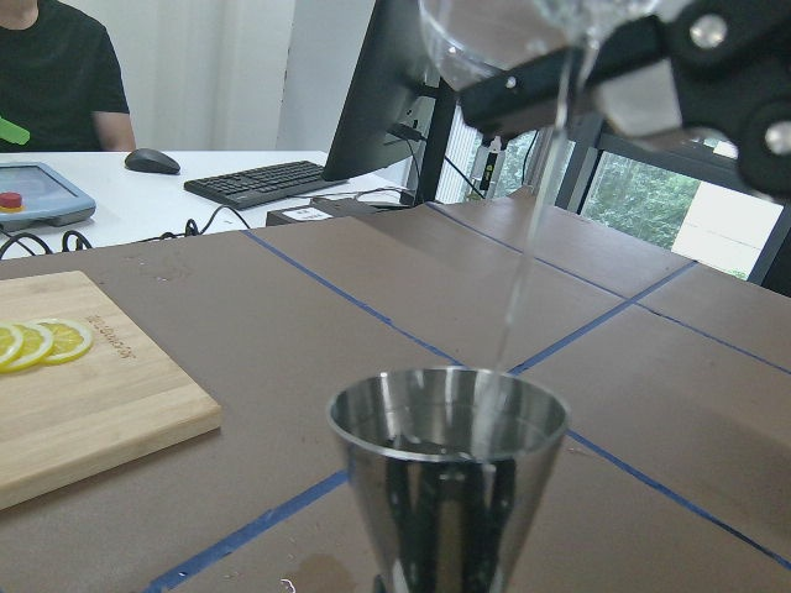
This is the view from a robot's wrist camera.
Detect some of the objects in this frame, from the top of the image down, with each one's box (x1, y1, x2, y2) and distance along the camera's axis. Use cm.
1. black computer monitor: [323, 0, 456, 204], 100.6 cm
2. black computer mouse: [125, 148, 180, 174], 118.9 cm
3. black keyboard: [184, 161, 345, 210], 116.5 cm
4. black box: [266, 199, 382, 226], 102.2 cm
5. wooden cutting board: [0, 272, 221, 509], 38.4 cm
6. lemon slice: [36, 319, 93, 364], 42.7 cm
7. lemon slice: [0, 322, 54, 373], 40.6 cm
8. lemon slice: [0, 322, 23, 368], 39.7 cm
9. metal cup: [329, 368, 569, 593], 9.4 cm

